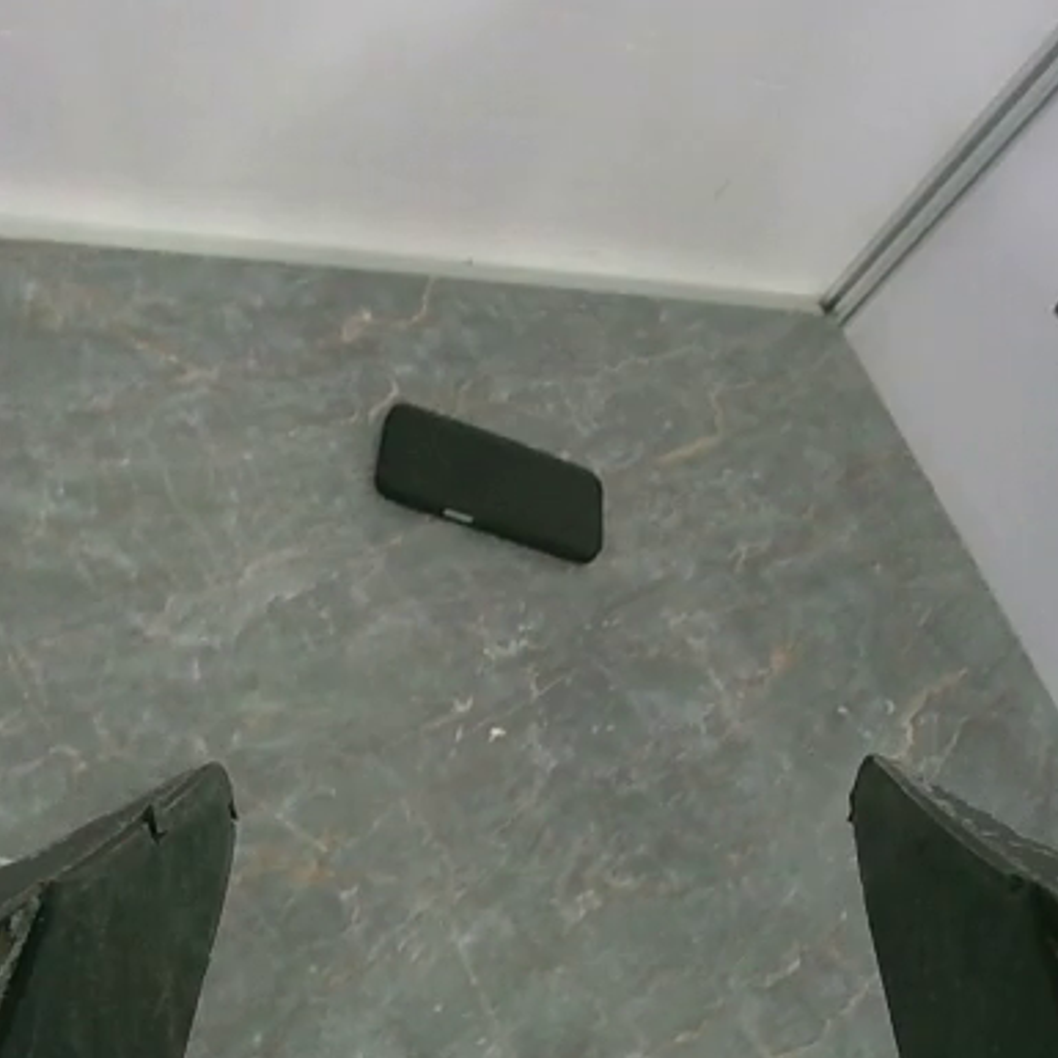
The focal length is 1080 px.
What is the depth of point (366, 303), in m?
0.723
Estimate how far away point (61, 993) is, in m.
0.098
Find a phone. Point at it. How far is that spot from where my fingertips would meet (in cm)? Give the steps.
Where the fingertips would meet: pixel (542, 784), depth ≈ 14.9 cm
Phone: pixel (449, 468), depth ≈ 66.9 cm
Forward = object depth − fingertip depth = 66.9 − 14.9 = 52.0 cm
Right of the fingertips ≈ -6.3 cm
Down from the fingertips ≈ -13.1 cm
Straight-line distance = √(forward² + right² + down²) = √(52.0² + (-6.3)² + (-13.1)²) = 54.0 cm
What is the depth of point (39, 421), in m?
0.566
